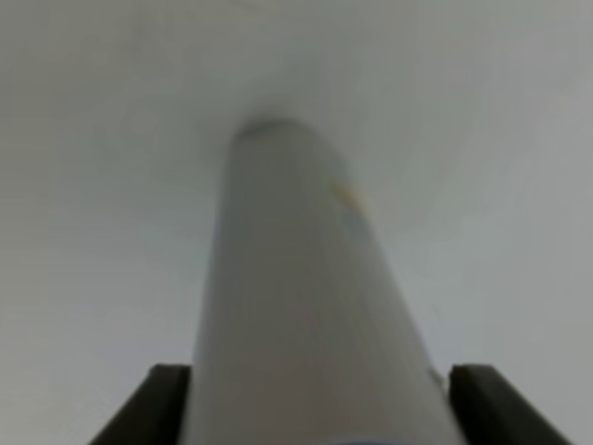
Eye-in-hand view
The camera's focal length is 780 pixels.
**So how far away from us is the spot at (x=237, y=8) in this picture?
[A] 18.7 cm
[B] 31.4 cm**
A

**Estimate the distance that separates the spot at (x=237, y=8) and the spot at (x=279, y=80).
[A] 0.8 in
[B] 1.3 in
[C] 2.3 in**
A

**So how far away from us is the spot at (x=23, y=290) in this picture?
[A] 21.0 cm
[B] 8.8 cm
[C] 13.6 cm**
A

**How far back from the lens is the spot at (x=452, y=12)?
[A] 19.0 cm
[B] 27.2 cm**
A

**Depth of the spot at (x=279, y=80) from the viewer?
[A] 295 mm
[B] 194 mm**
B

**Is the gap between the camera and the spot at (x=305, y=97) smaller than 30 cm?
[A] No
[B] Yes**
B

